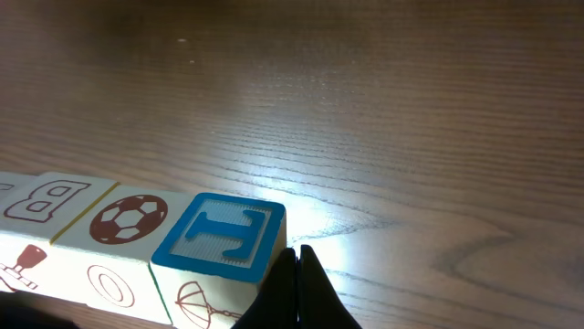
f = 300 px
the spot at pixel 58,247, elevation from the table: 6.4 inches
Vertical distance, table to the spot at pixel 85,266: 6.4 inches
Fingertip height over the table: 5.9 inches
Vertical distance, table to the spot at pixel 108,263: 6.4 inches
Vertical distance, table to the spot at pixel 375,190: 0.0 inches
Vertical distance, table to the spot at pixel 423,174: 0.0 inches
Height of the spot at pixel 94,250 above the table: 6.4 inches
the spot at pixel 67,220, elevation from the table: 6.0 inches
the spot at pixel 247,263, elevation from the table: 6.3 inches
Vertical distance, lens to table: 9.0 inches
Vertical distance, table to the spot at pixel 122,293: 6.3 inches
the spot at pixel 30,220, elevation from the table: 6.1 inches
